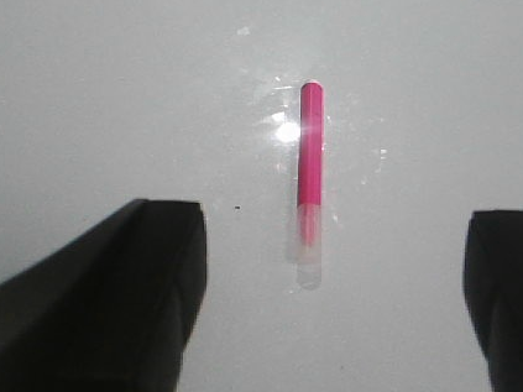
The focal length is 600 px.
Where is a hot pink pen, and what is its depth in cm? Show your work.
Pixel: (312, 104)
Endpoints: (308, 262), (312, 81)
Size in the image = √((312 - 308)² + (262 - 81)²) = 181 px
Physical size ≈ 12.8 cm
Depth = focal length × physical size / size in the image = 600 × 12.8 / 181 = 42.4 cm
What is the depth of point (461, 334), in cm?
35.6
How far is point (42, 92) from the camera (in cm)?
43.8
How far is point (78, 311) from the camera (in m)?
0.081
